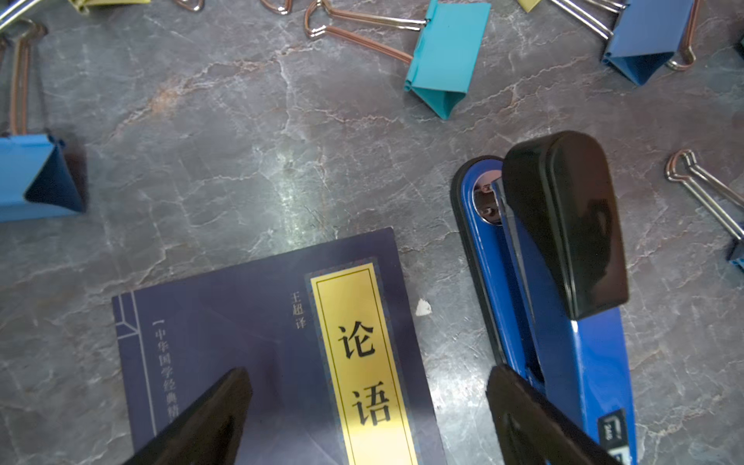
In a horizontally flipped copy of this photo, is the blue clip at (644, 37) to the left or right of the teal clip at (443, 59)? left
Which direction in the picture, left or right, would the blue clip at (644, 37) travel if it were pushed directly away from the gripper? right
